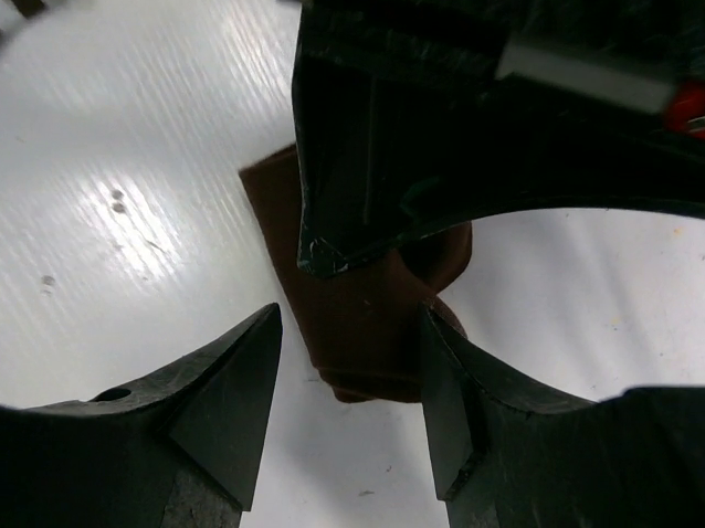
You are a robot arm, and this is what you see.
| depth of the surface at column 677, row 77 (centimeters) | 6.7 |
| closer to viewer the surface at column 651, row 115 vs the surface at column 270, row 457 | surface at column 651, row 115 |
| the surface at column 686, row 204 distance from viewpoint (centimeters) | 8.1 |
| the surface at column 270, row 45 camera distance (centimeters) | 18.2 |
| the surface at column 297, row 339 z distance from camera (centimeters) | 18.9 |
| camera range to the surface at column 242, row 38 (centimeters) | 18.0 |
